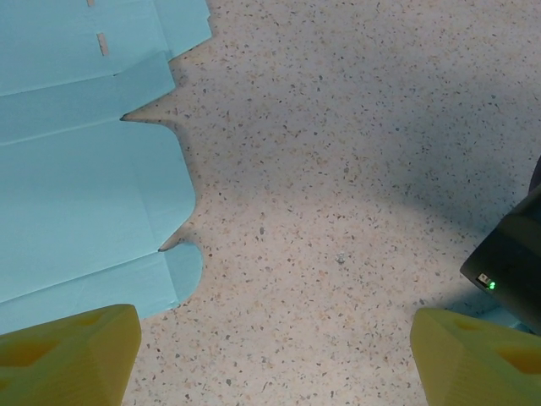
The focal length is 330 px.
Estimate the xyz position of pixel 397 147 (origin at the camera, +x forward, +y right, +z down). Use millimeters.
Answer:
(280, 108, -47)

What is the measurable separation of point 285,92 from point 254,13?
7.8 centimetres

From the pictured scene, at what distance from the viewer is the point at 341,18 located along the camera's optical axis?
29.9 centimetres

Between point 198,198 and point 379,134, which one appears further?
point 379,134

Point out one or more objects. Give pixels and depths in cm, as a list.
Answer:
- green light (492, 286): 15.5 cm
- flat blue sheet (84, 169): 23.0 cm

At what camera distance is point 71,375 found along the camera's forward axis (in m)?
0.065

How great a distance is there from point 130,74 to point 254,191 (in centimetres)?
12.9

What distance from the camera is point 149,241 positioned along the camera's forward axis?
0.228 metres

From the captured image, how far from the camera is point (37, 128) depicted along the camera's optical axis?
231 mm

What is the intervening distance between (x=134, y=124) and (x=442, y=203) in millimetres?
254

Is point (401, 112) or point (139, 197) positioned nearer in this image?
point (139, 197)

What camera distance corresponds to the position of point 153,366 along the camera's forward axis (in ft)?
0.706

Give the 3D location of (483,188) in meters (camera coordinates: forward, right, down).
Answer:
(0.285, 0.187, -0.013)

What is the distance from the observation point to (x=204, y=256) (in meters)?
0.235

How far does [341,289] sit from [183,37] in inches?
9.10

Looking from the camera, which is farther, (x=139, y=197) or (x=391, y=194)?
(x=391, y=194)

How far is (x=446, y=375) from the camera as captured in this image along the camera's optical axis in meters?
0.076

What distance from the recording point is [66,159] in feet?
0.753
